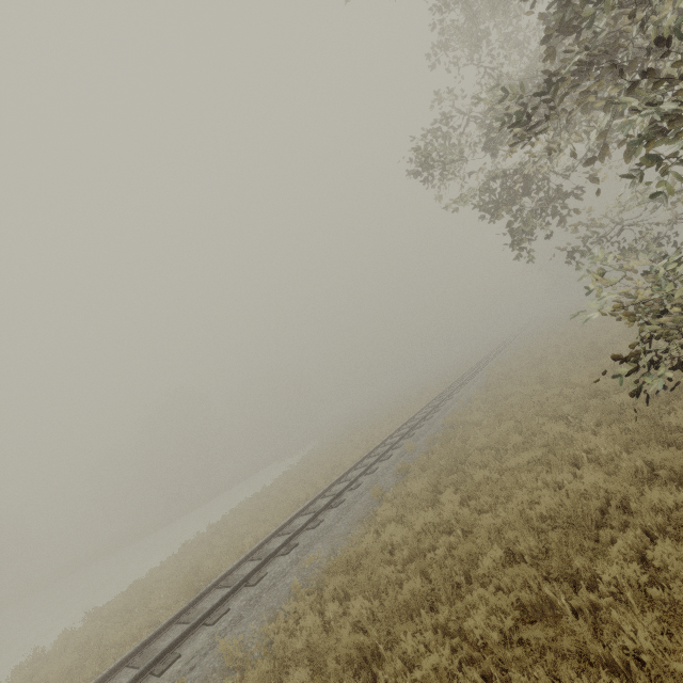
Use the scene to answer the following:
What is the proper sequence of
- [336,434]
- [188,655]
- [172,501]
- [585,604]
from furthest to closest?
1. [172,501]
2. [336,434]
3. [188,655]
4. [585,604]

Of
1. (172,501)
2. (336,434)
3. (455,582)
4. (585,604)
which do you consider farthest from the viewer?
(172,501)

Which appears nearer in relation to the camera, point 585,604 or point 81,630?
point 585,604

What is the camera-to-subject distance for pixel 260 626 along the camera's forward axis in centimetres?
717

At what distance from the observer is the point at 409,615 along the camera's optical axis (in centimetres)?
566

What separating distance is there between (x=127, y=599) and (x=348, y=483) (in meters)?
11.3

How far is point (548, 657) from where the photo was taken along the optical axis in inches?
148

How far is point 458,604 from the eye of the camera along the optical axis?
16.5 feet

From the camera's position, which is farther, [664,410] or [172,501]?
[172,501]

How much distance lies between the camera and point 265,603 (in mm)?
7965

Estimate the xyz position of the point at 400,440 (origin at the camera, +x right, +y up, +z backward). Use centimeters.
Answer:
(289, -482, -1669)

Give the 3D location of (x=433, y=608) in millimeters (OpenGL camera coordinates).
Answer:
(1592, -4611, -5891)

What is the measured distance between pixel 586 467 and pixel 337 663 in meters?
6.14

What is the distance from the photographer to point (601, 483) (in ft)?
19.9

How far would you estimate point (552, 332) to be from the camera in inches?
1153

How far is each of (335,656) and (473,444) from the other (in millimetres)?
8013

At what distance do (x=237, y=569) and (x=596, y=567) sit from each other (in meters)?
9.64

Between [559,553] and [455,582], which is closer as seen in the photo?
[559,553]

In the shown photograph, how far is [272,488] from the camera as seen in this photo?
25.5 m

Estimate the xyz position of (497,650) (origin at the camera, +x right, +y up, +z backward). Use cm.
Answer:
(197, -388, -429)
